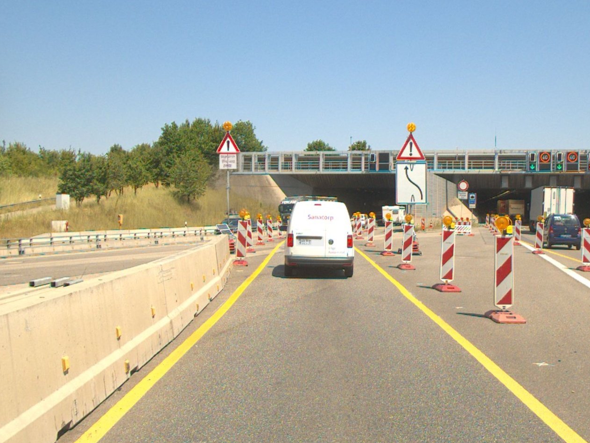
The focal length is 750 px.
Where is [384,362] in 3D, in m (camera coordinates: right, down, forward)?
(0.95, 1.44, 8.01)

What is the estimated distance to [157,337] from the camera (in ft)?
27.4

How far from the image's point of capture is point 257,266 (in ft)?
72.8

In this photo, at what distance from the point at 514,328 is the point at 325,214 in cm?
792

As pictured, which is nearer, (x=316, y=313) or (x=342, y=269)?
(x=316, y=313)

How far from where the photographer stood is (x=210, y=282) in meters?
13.7

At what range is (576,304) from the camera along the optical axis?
44.6ft

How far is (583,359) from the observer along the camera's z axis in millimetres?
8173

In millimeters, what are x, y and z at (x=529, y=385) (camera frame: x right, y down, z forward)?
(2180, 1456, 6911)

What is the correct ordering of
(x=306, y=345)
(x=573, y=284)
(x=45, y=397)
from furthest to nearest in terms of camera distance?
(x=573, y=284)
(x=306, y=345)
(x=45, y=397)

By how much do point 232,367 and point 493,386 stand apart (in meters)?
2.64

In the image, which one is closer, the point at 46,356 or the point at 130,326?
the point at 46,356

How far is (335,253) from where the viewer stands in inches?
706

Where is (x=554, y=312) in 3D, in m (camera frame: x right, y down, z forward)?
(4.33, 1.45, 12.34)

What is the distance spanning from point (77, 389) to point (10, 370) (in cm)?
112

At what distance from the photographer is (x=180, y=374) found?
24.4 feet

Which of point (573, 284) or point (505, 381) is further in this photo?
point (573, 284)

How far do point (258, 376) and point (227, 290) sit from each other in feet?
26.9

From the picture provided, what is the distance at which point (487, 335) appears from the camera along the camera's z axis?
989cm

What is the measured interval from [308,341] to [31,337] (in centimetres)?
473

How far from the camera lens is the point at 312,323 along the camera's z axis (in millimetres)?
11017

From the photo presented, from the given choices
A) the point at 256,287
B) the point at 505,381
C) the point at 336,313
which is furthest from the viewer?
the point at 256,287

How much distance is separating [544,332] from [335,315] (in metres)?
3.29
